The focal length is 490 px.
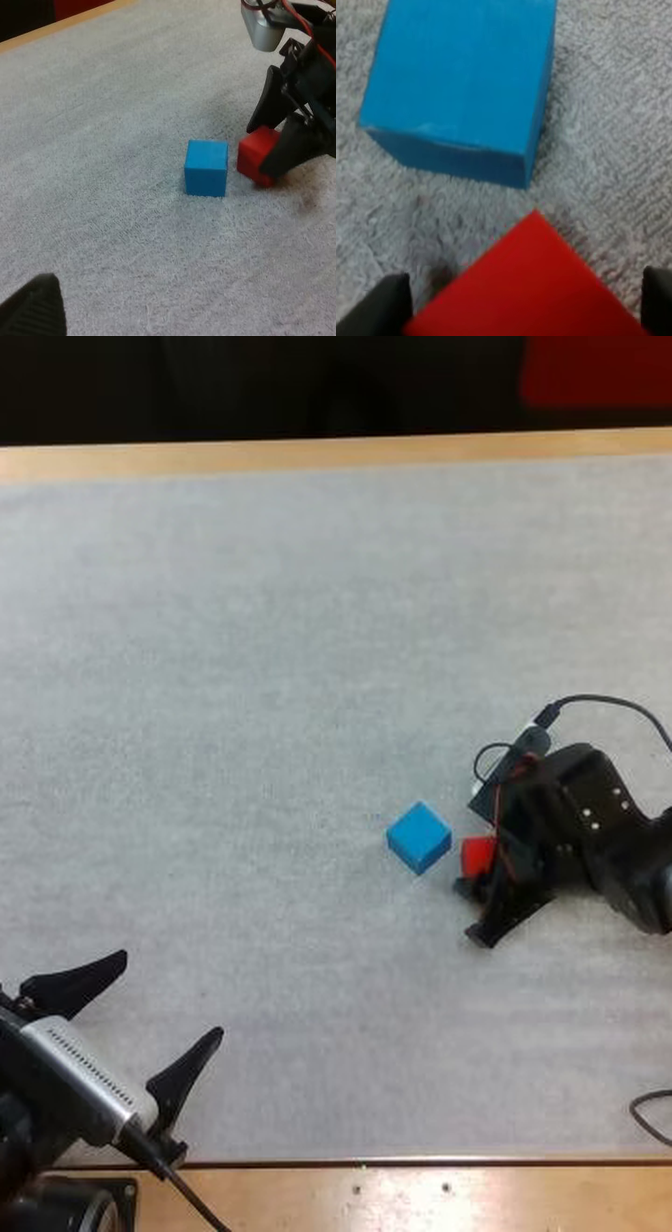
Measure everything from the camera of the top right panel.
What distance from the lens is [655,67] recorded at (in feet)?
0.484

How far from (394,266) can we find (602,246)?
59mm

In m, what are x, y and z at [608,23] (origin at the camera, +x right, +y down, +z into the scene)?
(0.032, -0.044, 0.151)

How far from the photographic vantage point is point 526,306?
0.305ft

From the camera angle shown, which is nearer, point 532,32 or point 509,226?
point 532,32

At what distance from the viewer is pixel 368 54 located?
0.501ft

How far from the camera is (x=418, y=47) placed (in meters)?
0.109

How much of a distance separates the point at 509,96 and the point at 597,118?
1.85 inches

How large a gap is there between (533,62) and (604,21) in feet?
0.178

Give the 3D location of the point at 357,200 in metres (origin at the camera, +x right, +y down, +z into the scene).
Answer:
(-0.043, 0.010, 0.143)

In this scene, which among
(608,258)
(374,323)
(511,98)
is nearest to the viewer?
(374,323)

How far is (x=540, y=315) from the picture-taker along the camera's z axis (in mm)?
92

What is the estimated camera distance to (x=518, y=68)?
0.107 metres

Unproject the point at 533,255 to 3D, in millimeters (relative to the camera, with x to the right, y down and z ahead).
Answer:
(6, 17, 93)

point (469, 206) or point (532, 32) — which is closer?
point (532, 32)

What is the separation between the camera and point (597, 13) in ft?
0.499

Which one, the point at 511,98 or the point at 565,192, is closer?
the point at 511,98

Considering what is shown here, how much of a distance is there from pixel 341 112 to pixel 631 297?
10.0 centimetres

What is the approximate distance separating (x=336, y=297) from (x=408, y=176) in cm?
4.0

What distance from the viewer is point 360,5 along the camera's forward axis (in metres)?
0.156

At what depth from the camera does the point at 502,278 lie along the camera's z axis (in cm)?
9.5

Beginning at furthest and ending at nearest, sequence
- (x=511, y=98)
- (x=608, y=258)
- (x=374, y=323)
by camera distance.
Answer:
(x=608, y=258), (x=511, y=98), (x=374, y=323)

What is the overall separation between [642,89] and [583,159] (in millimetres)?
28
